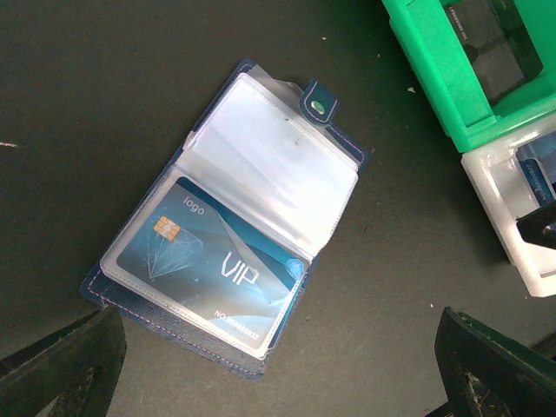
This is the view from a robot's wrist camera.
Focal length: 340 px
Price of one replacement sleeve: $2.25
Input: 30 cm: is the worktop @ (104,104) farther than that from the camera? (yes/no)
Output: no
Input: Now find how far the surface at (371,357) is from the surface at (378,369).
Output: It's about 1.0 cm.
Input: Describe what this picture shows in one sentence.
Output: An open blue card wallet with clear plastic sleeves lies on a dark surface, with green and white containers at the upper right and dark gripper parts at the edges.
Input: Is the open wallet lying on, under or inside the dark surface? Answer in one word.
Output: On
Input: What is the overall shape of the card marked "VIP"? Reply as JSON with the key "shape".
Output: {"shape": "rectangle"}
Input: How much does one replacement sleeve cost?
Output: One replacement sleeve costs $2.25.
